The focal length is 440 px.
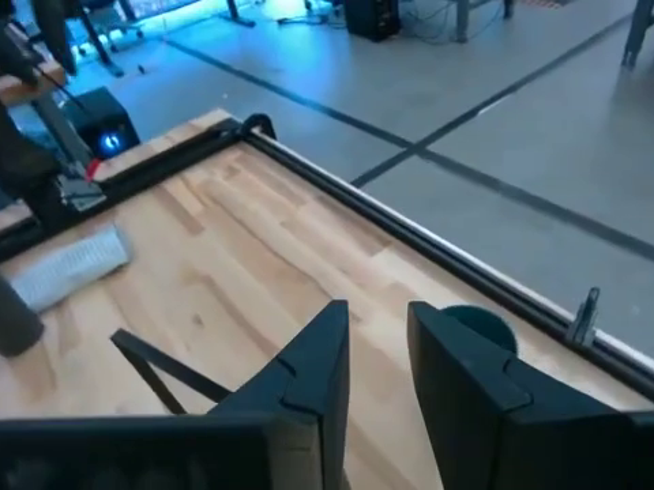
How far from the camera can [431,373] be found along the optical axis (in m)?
0.09

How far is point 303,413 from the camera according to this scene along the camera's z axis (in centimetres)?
5.8

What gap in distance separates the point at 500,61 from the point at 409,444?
3.08 meters

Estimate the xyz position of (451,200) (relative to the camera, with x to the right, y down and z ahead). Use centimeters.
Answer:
(55.9, -19.8, 196.8)

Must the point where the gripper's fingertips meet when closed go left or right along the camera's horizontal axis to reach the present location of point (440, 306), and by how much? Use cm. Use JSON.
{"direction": "right", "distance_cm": 12.1}

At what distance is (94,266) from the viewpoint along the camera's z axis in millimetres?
669

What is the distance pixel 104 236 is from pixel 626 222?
1.81 metres

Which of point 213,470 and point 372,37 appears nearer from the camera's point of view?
point 213,470

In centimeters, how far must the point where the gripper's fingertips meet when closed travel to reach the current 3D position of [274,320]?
46.4

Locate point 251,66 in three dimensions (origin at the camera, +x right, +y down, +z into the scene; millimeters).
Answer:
(-619, -1474, 3672)

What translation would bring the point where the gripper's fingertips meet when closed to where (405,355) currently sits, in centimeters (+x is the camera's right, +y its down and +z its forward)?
(7.1, 10.5, 38.0)

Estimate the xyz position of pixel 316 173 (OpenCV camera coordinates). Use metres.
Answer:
(-0.017, -0.122, 0.763)

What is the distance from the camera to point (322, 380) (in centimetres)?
6.7

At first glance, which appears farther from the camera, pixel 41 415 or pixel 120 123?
pixel 120 123

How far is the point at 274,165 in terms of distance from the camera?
2.714 feet

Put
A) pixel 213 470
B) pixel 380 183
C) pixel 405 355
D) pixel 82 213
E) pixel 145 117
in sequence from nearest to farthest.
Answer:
pixel 213 470 → pixel 405 355 → pixel 82 213 → pixel 380 183 → pixel 145 117

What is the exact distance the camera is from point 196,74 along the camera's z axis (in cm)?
375.5

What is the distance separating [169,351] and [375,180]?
1740 millimetres

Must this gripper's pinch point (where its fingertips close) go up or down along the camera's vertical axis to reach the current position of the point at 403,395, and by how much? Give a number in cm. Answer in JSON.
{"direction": "down", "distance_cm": 13.7}

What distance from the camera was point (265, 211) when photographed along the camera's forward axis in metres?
0.73

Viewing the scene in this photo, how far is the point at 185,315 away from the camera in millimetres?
594

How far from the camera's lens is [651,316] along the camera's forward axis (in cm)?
137.2

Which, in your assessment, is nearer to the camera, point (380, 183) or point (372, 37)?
point (380, 183)

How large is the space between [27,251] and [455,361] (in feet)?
2.85

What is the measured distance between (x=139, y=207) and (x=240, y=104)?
2.52 metres

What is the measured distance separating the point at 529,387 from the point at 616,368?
0.45m

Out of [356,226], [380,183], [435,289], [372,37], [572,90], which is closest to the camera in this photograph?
[435,289]
